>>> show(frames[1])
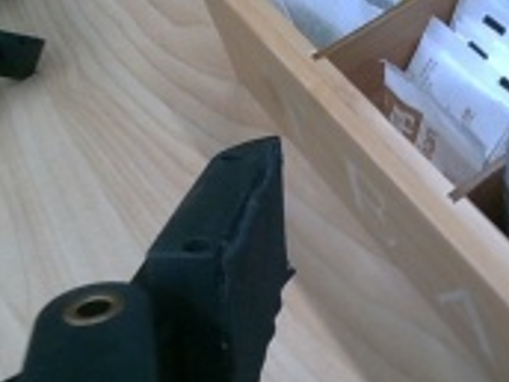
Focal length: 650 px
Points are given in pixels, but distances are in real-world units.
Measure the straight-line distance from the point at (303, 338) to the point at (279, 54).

4.1 inches

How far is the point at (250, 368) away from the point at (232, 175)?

1.0 inches

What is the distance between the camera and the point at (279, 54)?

8.5 inches

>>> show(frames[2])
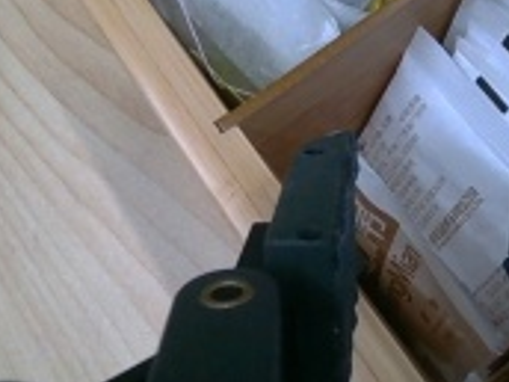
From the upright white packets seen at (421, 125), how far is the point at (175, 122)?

2.1 inches

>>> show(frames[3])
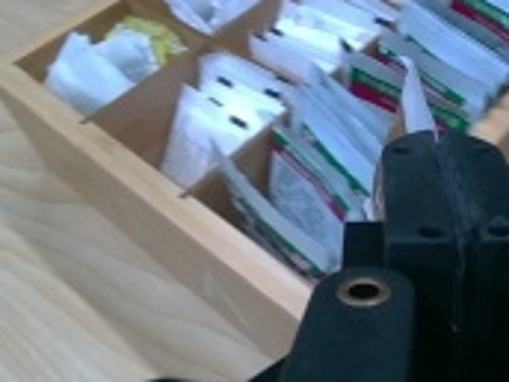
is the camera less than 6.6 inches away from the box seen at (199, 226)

no

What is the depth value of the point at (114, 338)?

12.2 inches

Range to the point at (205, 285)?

11.0 inches

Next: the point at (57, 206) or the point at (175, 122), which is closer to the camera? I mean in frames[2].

the point at (175, 122)

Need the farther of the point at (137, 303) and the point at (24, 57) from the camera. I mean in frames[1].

the point at (24, 57)

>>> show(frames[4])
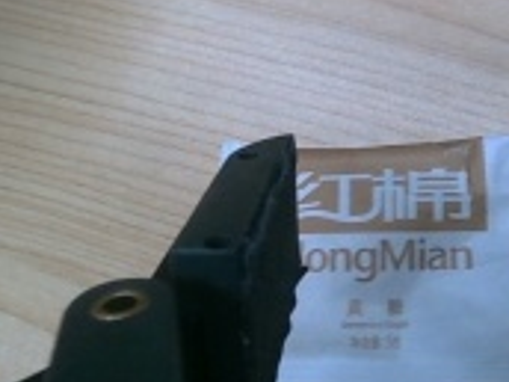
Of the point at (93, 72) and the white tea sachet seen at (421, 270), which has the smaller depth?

the white tea sachet seen at (421, 270)

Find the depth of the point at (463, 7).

5.6 inches

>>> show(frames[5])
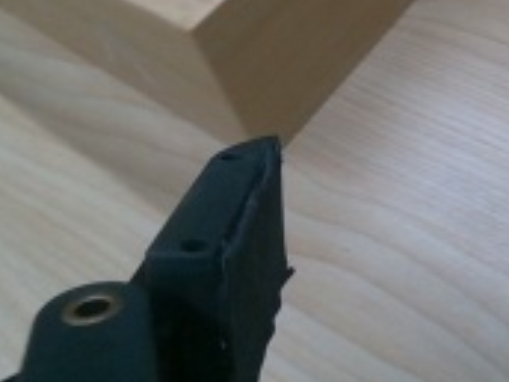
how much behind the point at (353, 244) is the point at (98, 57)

2.6 inches

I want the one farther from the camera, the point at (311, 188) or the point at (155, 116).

the point at (155, 116)

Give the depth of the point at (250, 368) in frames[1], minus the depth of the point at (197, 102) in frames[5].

-6.1 inches

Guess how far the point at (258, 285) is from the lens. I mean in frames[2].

2.7 inches

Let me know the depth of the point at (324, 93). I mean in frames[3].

9.8 inches

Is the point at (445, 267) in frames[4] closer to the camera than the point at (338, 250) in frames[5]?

yes

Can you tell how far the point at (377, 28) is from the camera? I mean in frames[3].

11.7 inches

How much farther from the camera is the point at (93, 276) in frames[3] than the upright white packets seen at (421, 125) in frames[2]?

7.6 inches

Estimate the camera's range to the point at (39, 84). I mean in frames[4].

6.9 inches

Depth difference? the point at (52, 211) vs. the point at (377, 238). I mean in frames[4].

1.2 inches

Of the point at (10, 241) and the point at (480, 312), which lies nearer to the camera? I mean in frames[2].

the point at (480, 312)

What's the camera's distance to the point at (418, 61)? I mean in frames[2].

5.5 inches

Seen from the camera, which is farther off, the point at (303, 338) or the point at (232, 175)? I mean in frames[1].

the point at (303, 338)

